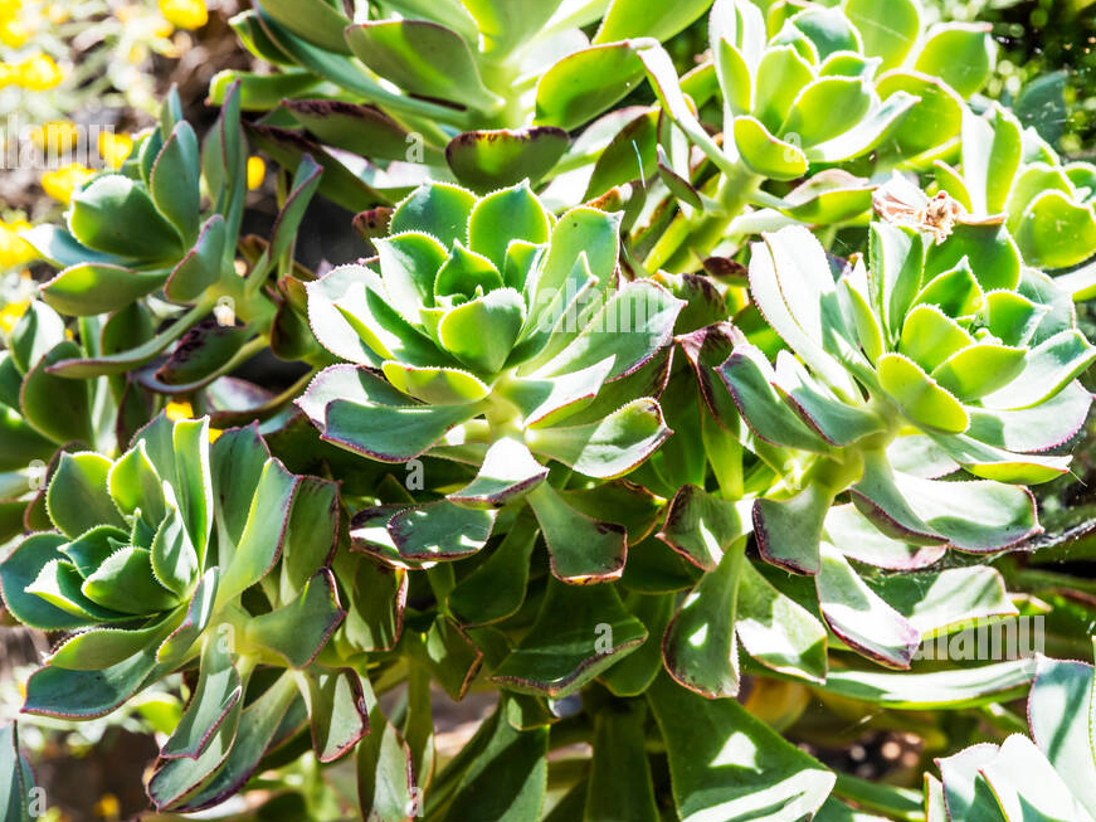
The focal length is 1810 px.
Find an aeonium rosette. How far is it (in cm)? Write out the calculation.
Location: (492, 369)
Opposite edges: (420, 189), (578, 579)
Size in pixels = √((578 − 420)² + (579 − 189)²) = 421 px
Actual size ≈ 14.0 cm
Depth = focal length × actual size / size in pixels = 1810 × 14.0 / 421 = 60.2 cm
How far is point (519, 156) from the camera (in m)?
0.668
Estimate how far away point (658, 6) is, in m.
0.683
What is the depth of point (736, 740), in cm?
67.3
